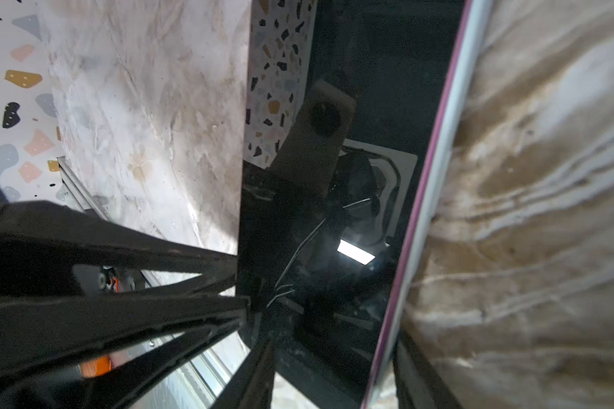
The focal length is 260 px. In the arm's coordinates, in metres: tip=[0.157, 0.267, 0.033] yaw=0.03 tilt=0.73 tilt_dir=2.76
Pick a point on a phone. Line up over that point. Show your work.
Phone: pixel (338, 206)
Going straight down, the gripper lands at: (339, 339)
Gap right in the image ~ -0.002 m
Gap up in the image ~ 0.049 m
Image right, in the arm's axes = (cos(yaw), sin(yaw)) = (cos(0.03), sin(0.03)) = (1.000, 0.030)
Image up, in the arm's axes = (-sin(yaw), cos(yaw)) = (-0.030, 1.000)
Move = gap right * image right + gap up * image up = -0.002 * (1.000, 0.030) + 0.049 * (-0.030, 1.000) = (-0.003, 0.049) m
Target = tip + move = (0.157, 0.267) + (-0.003, 0.049) = (0.154, 0.316) m
Length of the move = sqrt((-0.003)**2 + 0.049**2) = 0.049 m
Lined up to begin with (within 0.02 m)? 0.049 >= 0.02, so no
